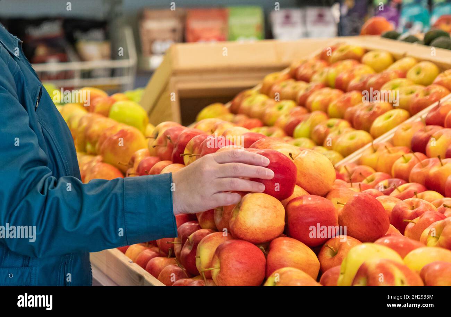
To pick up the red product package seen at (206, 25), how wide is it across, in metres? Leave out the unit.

0.14

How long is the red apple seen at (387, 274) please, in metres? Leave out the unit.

0.08

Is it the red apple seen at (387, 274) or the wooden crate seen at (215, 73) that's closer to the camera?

red apple

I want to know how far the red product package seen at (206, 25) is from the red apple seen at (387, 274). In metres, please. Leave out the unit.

1.89

